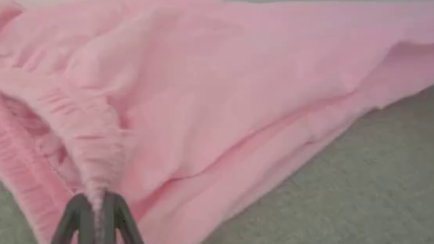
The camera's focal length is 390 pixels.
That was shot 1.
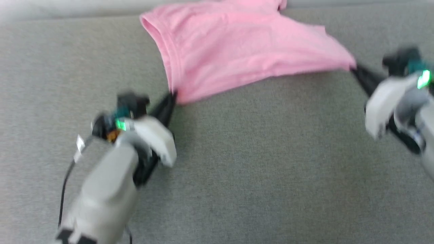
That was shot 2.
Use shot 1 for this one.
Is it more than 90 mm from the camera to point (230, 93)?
Yes

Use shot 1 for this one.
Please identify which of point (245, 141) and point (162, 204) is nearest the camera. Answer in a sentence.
The closer one is point (162, 204).

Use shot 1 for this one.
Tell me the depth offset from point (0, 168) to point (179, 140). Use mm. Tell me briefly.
Something like 37 mm.

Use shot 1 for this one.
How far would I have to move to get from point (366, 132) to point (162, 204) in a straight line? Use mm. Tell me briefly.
Roughly 140 mm.

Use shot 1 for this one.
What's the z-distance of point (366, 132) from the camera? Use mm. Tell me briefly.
Close to 244 mm.

